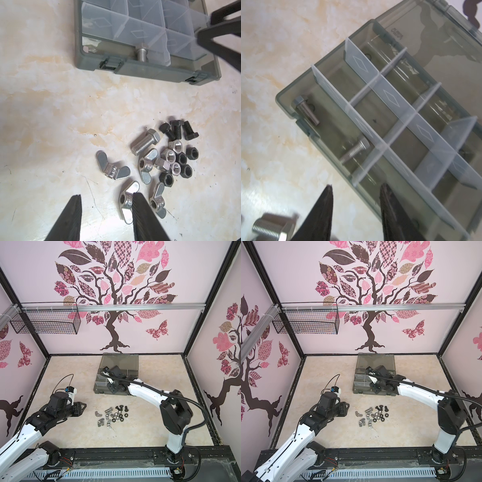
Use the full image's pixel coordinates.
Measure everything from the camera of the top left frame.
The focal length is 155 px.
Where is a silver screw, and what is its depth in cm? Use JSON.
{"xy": [144, 142], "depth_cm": 25.7}
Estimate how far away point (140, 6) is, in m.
0.295
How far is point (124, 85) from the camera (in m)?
0.281
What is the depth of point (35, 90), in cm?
21.9
